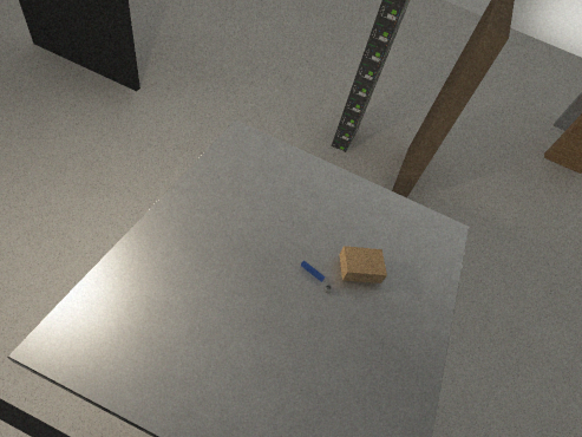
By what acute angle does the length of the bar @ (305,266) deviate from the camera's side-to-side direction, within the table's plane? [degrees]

approx. 39°

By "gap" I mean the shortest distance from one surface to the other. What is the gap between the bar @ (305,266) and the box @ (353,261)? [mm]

approx. 46 millimetres

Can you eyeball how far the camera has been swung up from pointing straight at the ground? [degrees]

approx. 41°

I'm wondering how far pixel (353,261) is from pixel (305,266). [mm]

approx. 117 millimetres

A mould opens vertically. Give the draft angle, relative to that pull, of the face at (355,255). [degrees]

approx. 90°

